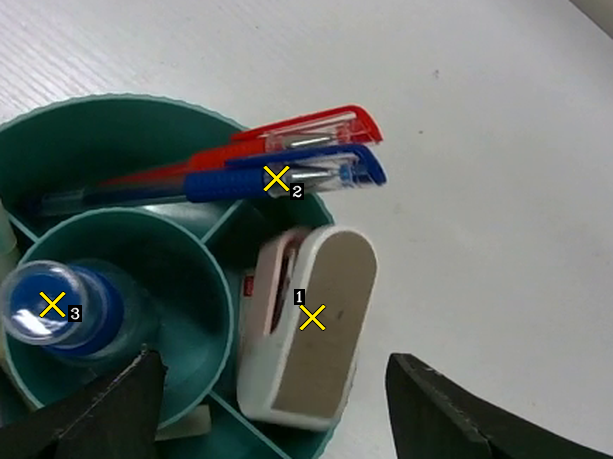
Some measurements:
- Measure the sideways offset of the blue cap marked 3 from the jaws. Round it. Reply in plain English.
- 0.04 meters to the left to line up with the blue cap marked 3.
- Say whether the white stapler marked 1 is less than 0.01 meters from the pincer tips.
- no
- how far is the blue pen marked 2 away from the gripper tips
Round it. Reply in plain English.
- About 0.06 meters straight-line.
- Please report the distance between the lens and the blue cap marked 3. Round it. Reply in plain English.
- Looks like 0.11 meters.
